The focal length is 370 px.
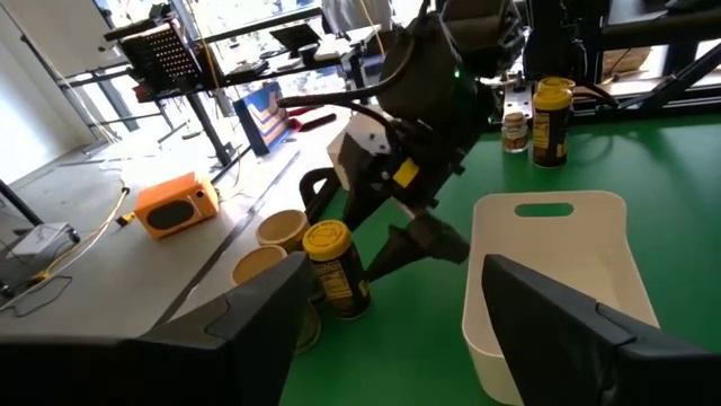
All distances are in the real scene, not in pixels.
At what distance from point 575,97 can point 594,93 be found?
0.105 ft

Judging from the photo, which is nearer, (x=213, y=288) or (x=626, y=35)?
(x=626, y=35)

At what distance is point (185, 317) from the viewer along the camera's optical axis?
0.216 ft

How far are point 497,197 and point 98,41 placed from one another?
3971mm

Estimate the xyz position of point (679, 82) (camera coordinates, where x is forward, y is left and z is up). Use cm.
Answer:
(54.9, -48.0, 18.8)

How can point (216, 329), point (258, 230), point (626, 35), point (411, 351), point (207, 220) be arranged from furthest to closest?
1. point (207, 220)
2. point (626, 35)
3. point (258, 230)
4. point (411, 351)
5. point (216, 329)

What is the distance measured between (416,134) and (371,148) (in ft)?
0.150

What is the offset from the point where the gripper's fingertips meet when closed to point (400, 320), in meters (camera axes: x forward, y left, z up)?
(0.284, -0.030, -0.104)

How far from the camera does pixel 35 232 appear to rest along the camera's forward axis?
105.95 inches

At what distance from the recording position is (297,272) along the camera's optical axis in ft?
0.295

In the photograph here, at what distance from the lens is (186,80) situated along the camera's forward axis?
7.696ft

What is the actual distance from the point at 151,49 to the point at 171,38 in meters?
0.174

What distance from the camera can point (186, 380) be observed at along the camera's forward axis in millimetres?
46

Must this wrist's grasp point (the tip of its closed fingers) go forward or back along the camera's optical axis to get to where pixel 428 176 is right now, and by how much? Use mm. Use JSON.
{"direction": "forward", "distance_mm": 228}

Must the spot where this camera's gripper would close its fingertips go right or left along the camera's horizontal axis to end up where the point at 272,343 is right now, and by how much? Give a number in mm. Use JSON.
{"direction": "left", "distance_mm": 29}

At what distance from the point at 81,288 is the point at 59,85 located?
117.46 inches

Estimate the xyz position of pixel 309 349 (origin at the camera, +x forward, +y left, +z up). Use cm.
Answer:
(39.4, 5.9, -15.4)

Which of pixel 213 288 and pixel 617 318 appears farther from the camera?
pixel 213 288

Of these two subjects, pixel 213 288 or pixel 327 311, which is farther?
pixel 213 288

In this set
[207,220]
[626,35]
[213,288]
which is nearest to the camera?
[626,35]

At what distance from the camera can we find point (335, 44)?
2.112 meters

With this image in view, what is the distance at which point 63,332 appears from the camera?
189.6 cm

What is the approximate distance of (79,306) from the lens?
6.731 ft

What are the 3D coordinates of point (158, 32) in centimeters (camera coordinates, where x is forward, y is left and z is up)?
(218.0, 124.0, 105.4)

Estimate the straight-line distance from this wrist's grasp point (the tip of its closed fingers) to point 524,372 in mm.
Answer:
42

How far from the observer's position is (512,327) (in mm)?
89

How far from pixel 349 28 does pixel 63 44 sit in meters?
2.563
